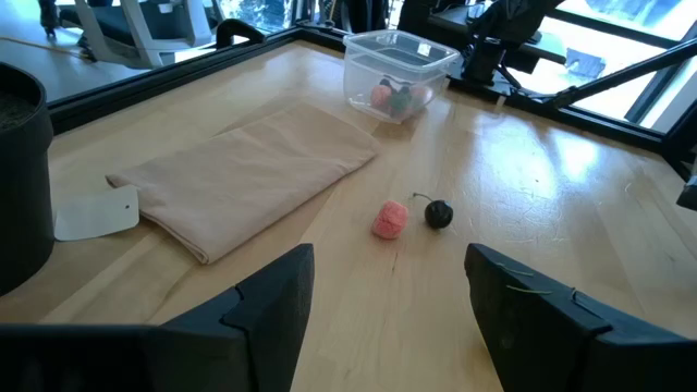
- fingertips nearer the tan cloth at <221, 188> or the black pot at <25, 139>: The black pot
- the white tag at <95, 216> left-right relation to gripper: Left
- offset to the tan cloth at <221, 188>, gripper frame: Left 0.11 m, then down 0.03 m, then forward 0.17 m
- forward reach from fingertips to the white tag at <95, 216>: 0.12 m
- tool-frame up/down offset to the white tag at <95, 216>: Down 0.03 m
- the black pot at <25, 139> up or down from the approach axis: Up
